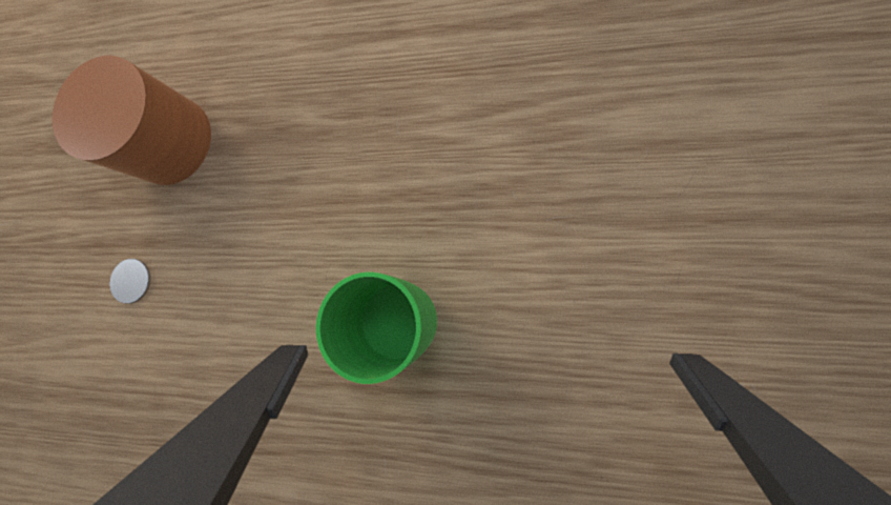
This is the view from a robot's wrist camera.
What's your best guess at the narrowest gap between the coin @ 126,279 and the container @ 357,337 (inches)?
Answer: 4.9
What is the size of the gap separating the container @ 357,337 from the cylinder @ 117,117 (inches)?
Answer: 4.9
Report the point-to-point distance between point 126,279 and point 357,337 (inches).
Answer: 5.7
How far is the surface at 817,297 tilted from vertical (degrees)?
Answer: 90
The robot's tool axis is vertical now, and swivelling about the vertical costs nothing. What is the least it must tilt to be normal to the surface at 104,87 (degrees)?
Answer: 0
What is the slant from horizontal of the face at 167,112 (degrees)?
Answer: 90
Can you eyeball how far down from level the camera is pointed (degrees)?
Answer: 78
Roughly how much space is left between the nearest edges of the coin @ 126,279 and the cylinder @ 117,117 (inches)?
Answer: 1.7
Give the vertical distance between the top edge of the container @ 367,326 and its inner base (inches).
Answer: 1.6
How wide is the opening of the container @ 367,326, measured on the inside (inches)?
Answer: 1.5
